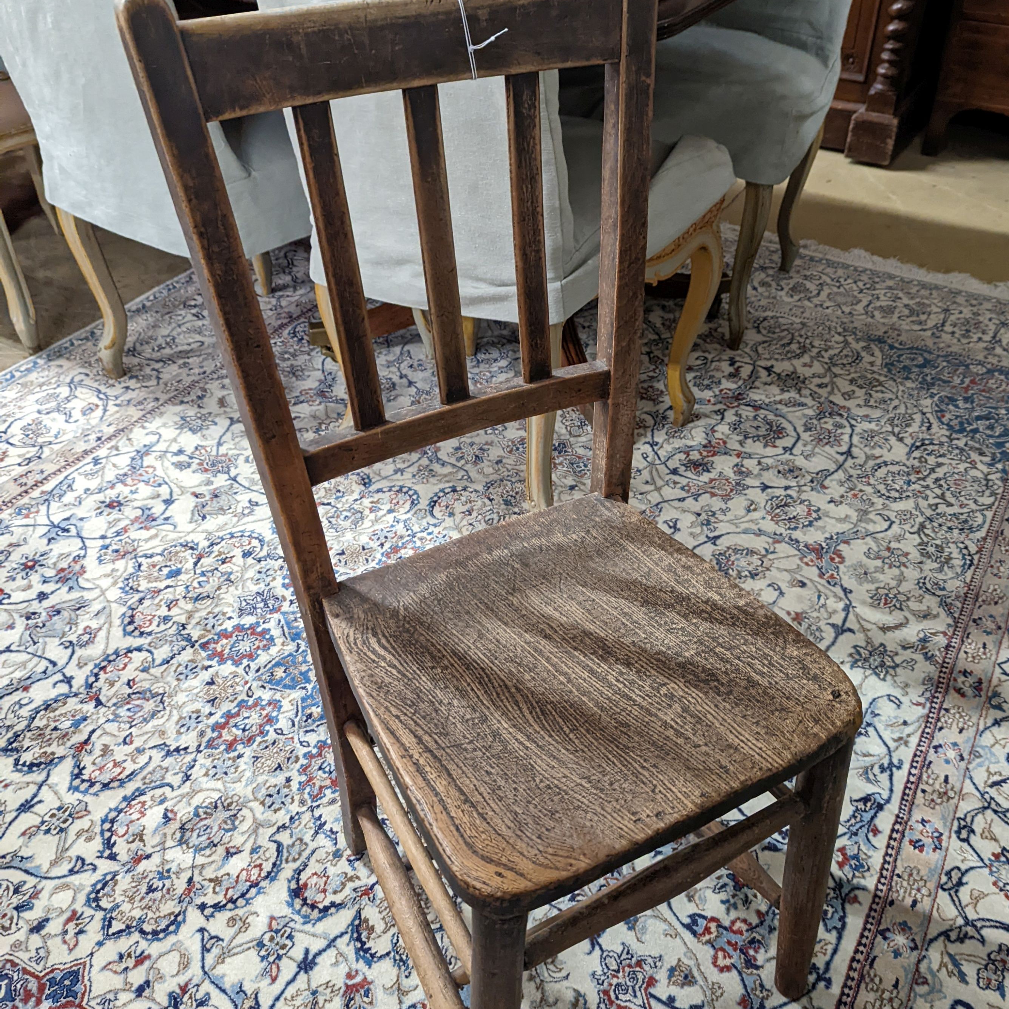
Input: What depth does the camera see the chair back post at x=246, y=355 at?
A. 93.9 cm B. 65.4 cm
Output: A.
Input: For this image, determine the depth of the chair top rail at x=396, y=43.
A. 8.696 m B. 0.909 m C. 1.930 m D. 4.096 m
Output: B.
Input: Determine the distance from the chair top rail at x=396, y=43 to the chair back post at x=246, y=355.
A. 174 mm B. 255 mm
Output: B.
